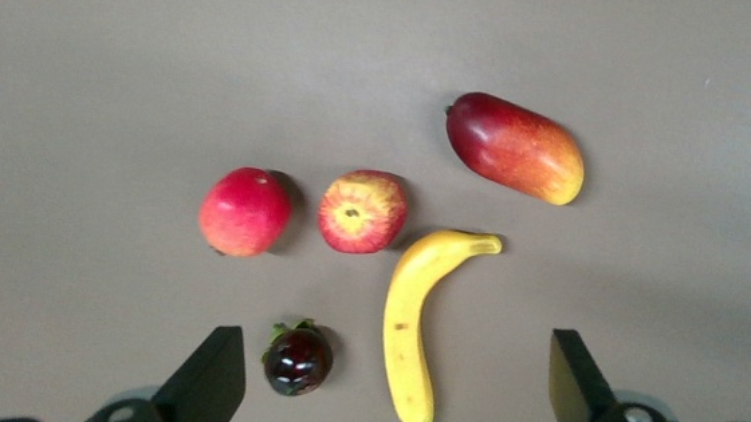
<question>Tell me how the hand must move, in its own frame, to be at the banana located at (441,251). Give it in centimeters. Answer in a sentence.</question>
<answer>The TCP reaches the banana located at (441,251) after a tool-frame translation of 2 cm to the right, 4 cm down and 27 cm forward.</answer>
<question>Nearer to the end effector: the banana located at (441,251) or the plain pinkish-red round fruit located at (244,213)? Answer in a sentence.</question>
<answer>Considering the plain pinkish-red round fruit located at (244,213) and the banana located at (441,251), the one nearest the gripper tips turns out to be the banana.</answer>
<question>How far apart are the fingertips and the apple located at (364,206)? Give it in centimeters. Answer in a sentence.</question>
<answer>The distance from the fingertips to the apple located at (364,206) is 26 cm.</answer>
